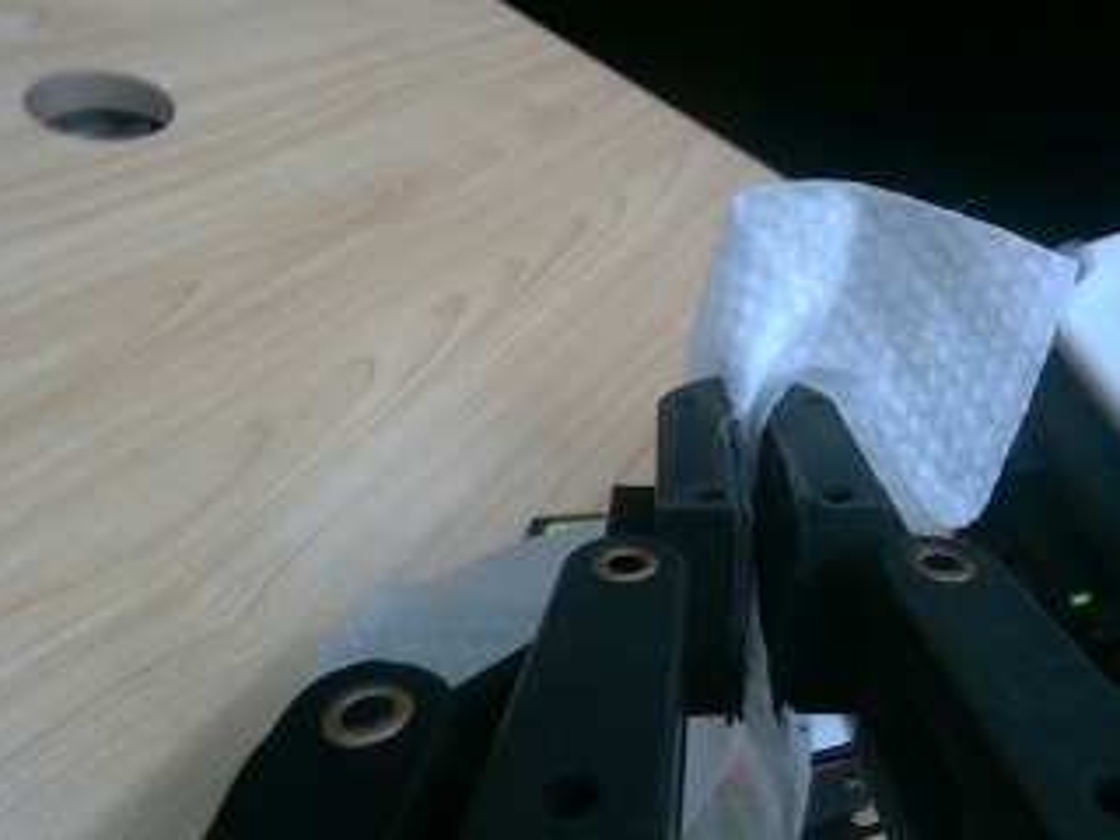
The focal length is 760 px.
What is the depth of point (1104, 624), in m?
0.15
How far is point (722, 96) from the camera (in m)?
0.65
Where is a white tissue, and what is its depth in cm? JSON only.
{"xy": [883, 302], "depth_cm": 11.4}
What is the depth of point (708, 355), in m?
0.11
